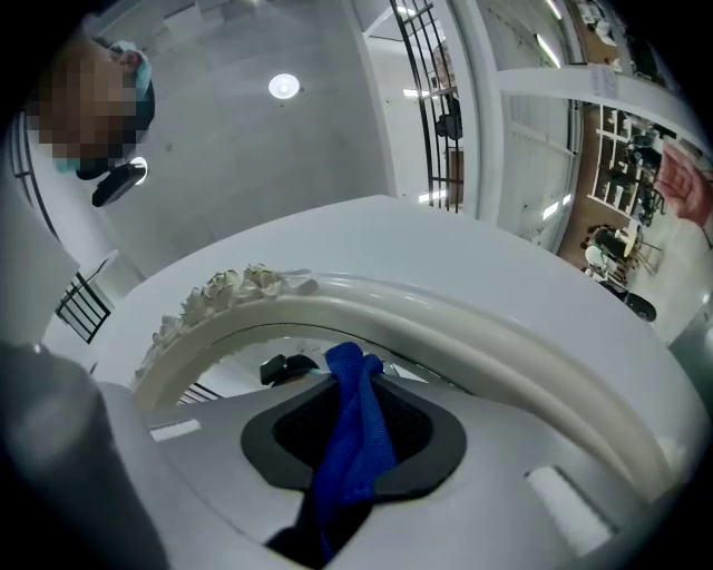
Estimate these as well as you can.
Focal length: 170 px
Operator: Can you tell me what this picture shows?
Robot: A wide-angle wrist view shows a gripper holding a blue cloth near an ornate cream-framed mirror with carved flowers, with a person whose face is blurred and a room with shelves and ceiling lights around it.
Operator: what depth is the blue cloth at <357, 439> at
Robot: 3.1 inches
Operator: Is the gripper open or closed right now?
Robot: It looks closed on a blue cloth.
